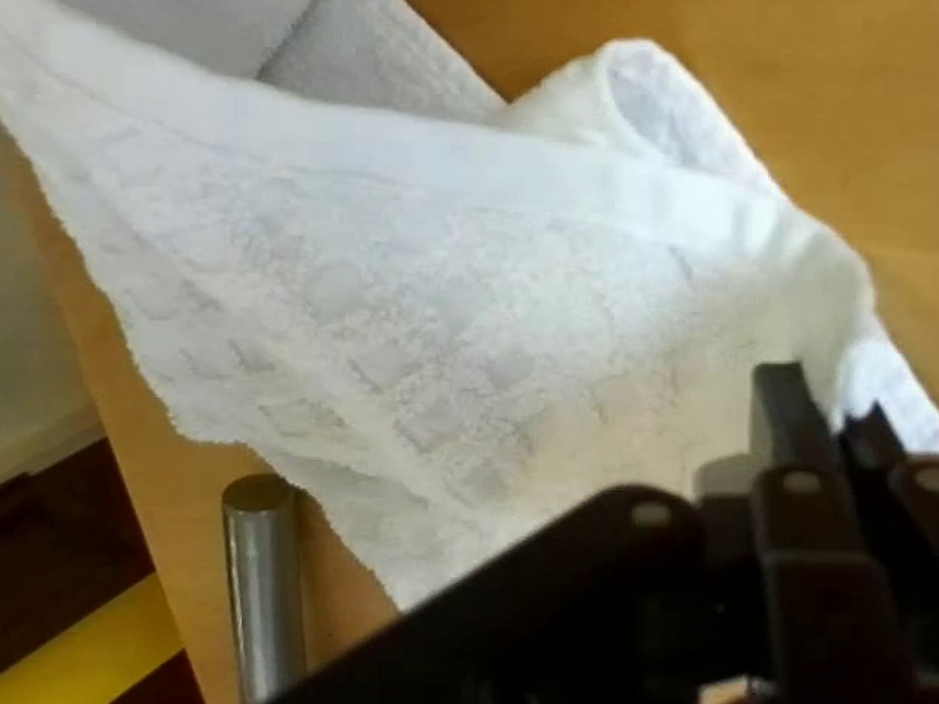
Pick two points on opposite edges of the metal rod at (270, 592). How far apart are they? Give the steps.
Actual size: about 2.2 cm
Opposite edges: (229, 595), (302, 590)
Size in the image = sqrt((302 - 229)^2 + (595 - 590)^2) = 73 px
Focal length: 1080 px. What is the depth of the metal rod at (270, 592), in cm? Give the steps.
Distance from the camera = focal length * actual size / size in the image = 1080 * 2.2 / 73 = 32.5 cm
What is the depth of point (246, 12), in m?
0.217
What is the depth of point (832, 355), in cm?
16.7
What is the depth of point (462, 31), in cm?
22.2
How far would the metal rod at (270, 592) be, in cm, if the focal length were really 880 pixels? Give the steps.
Distance from the camera = focal length * actual size / size in the image = 880 * 2.2 / 73 = 26.5 cm
